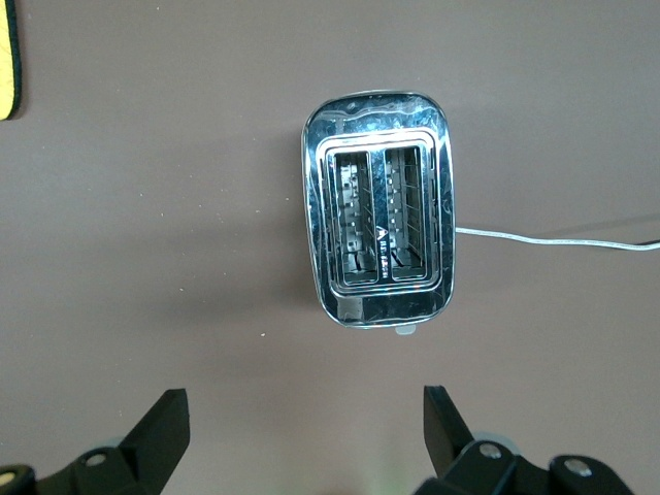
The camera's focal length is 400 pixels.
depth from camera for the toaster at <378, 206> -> Its depth is about 16 inches.
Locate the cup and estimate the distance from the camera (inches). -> I can't spot any cup.
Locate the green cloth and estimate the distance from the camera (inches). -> The camera can't see the green cloth from here.
